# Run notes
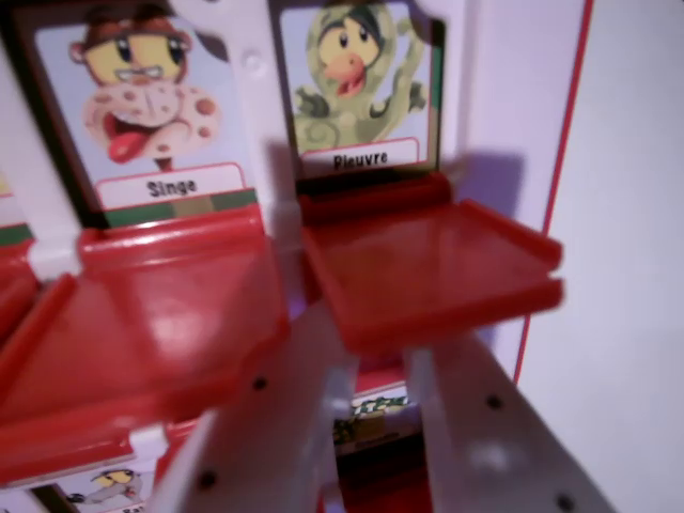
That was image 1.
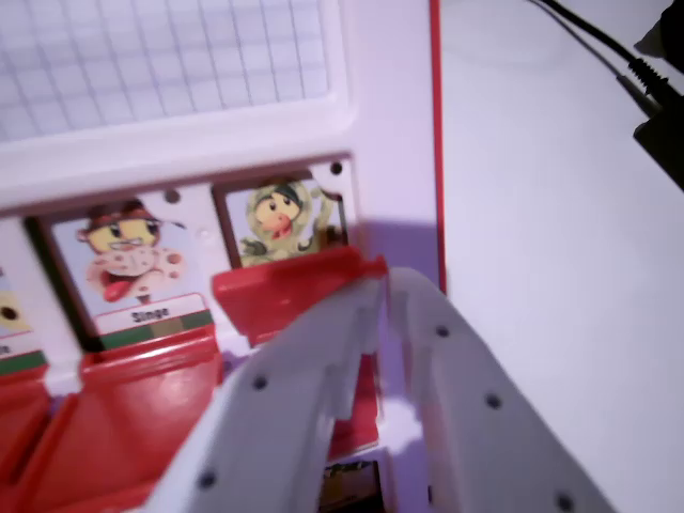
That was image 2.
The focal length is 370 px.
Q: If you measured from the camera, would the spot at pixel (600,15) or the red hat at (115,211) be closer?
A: In the depth comparison of the spot at pixel (600,15) and the red hat at (115,211), the closer one is the red hat at (115,211).
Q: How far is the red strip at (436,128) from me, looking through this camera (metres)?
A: Judging by eye, the red strip at (436,128) is 0.075 metres from the camera.
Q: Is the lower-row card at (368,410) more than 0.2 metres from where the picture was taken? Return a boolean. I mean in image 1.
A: False
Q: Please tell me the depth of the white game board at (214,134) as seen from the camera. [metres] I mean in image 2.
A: The depth of the white game board at (214,134) is 0.066 metres.
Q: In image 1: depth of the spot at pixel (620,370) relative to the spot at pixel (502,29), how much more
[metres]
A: Along the optical axis, the spot at pixel (620,370) is offset behind the spot at pixel (502,29) by 0.082 metres.
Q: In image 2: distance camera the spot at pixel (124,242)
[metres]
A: The z-distance from the camera to the spot at pixel (124,242) is 0.074 metres.
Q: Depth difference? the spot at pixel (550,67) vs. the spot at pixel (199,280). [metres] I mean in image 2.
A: Depth-wise, the spot at pixel (550,67) exceeds the spot at pixel (199,280) by 0.164 metres.
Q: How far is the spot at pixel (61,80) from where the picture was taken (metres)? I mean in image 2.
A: The spot at pixel (61,80) lies at roughly 0.059 metres from the camera.
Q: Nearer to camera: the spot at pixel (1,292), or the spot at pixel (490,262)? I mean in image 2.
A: Between the spot at pixel (1,292) and the spot at pixel (490,262), the one more in the foreground is the spot at pixel (1,292).
